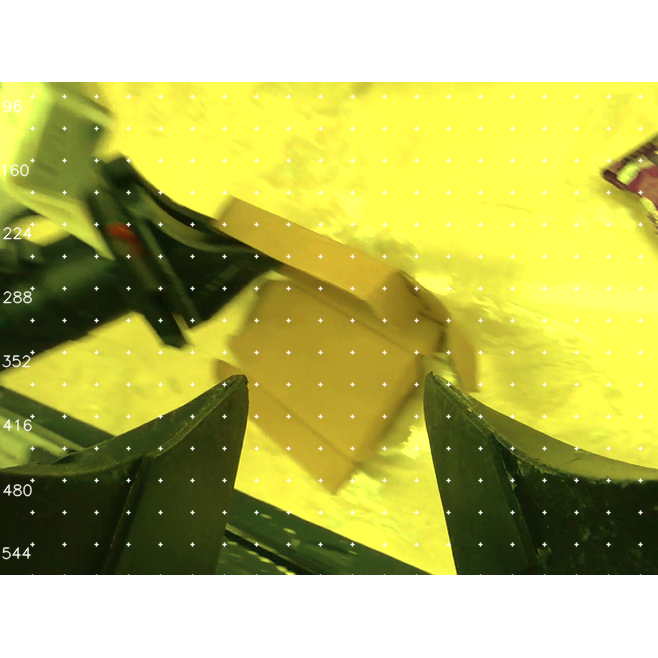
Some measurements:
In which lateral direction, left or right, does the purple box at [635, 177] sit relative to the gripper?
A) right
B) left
A
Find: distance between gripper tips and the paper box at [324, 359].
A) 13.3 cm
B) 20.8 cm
A
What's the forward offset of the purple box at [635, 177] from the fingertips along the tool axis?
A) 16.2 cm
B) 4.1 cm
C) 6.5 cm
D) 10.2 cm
D
